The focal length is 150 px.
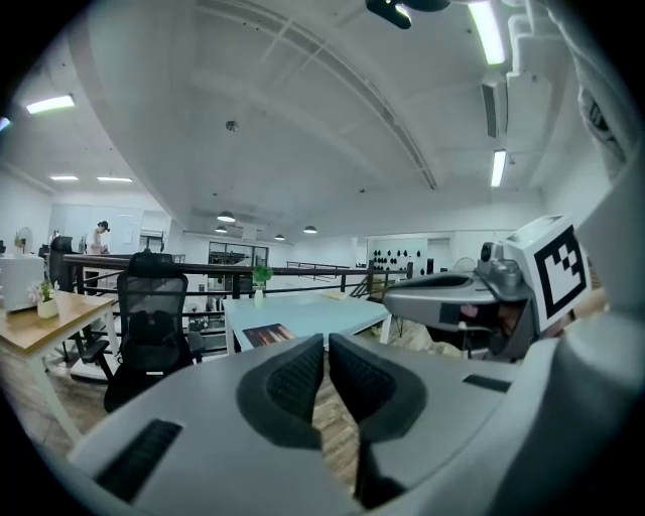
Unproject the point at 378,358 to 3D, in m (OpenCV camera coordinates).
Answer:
(0.028, 0.050, 0.066)

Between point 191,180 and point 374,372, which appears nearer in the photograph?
point 374,372

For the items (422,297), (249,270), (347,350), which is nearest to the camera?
(347,350)

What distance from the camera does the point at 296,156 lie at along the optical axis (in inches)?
115.15

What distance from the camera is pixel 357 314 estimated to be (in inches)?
38.62

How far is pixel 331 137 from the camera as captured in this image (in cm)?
242.7

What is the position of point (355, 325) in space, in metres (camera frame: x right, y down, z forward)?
(0.183, 0.373, 0.802)

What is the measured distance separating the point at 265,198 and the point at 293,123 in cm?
286.0

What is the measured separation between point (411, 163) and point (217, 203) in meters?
5.85

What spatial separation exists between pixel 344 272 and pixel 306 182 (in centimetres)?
307.0

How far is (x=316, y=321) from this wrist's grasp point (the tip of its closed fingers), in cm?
77.3

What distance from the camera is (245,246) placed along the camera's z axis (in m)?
6.68

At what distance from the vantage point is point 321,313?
96.3 cm

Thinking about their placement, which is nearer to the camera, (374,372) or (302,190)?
(374,372)

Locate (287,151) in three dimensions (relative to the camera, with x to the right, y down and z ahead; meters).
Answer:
(-0.733, -2.254, 2.763)

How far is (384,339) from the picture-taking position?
1175 millimetres

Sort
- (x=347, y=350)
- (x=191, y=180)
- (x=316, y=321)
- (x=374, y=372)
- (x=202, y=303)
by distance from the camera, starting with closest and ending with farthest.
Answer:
(x=374, y=372)
(x=347, y=350)
(x=316, y=321)
(x=191, y=180)
(x=202, y=303)

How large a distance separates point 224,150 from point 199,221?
4233 mm

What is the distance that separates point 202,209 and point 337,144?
16.945ft

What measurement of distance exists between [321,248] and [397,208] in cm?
339.3

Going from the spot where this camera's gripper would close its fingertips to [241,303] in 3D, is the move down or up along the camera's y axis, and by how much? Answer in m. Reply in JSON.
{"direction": "down", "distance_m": 0.266}

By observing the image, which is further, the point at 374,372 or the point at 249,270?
the point at 249,270

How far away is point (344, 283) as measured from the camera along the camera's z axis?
2028 mm

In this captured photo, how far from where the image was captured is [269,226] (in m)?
7.05

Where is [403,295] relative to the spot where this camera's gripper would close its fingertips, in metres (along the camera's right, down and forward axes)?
(0.070, -0.018, 0.024)

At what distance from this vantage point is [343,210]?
17.248ft

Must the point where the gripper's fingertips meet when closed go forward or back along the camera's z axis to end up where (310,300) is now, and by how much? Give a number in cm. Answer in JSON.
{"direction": "forward", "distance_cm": 116.9}
